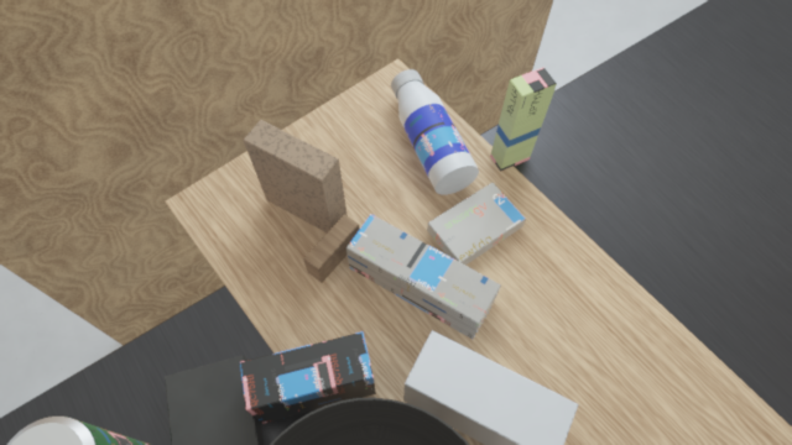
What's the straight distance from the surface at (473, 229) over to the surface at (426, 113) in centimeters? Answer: 11.4 centimeters
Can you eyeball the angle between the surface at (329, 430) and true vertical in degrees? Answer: 26°
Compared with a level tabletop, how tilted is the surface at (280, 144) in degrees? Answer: 0°
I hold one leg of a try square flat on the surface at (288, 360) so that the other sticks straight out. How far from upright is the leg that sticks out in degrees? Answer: 0°
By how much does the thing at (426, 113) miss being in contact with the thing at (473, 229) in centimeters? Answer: 1.2 centimeters
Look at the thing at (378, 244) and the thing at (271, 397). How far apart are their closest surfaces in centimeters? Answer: 5.4 centimeters
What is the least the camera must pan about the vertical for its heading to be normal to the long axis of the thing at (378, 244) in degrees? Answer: 32°
